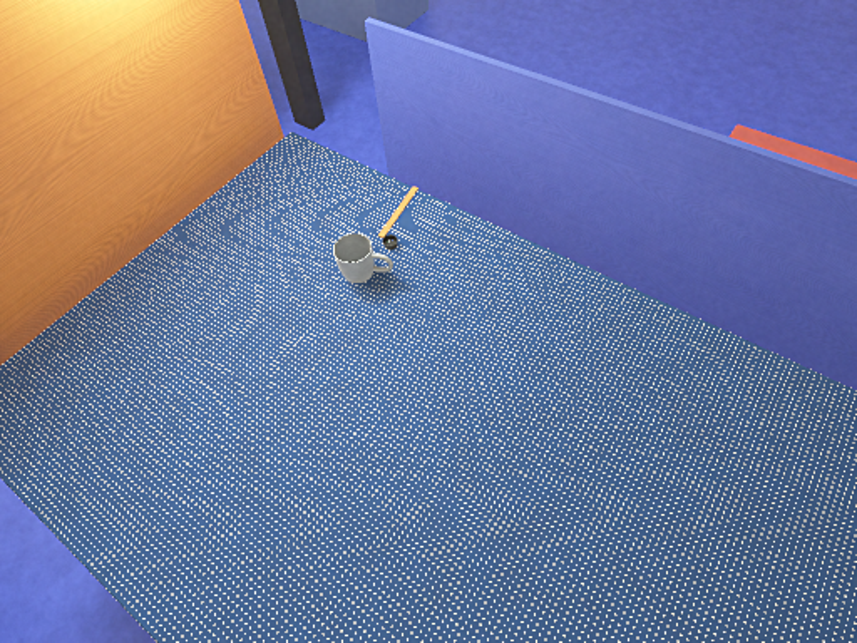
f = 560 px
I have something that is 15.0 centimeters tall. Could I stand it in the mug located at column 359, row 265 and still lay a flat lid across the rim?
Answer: Nope
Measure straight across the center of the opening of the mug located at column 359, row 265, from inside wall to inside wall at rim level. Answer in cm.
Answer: 7.5 centimeters
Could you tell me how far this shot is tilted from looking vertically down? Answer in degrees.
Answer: 34°
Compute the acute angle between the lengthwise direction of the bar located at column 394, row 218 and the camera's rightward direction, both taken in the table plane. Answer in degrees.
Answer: 64°
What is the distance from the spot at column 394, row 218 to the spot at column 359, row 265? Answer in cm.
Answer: 19.7 centimeters
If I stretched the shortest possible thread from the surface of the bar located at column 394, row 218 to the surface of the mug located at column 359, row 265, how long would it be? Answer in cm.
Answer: 6.7 centimeters
